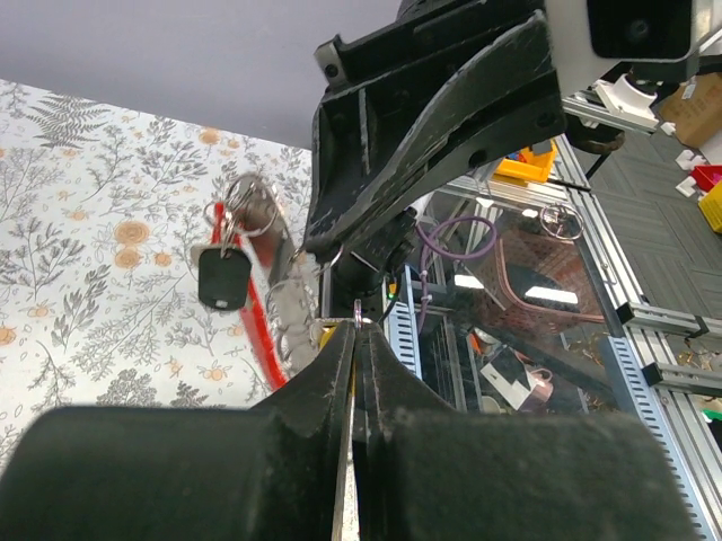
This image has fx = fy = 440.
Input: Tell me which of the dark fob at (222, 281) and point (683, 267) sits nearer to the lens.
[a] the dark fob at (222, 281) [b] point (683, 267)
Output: a
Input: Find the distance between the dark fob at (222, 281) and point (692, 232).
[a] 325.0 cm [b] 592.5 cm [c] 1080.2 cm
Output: a
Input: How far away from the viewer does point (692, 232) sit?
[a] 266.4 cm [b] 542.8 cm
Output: a
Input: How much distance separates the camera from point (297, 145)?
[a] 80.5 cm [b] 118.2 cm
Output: a
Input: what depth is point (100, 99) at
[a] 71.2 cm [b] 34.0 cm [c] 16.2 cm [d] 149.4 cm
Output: a
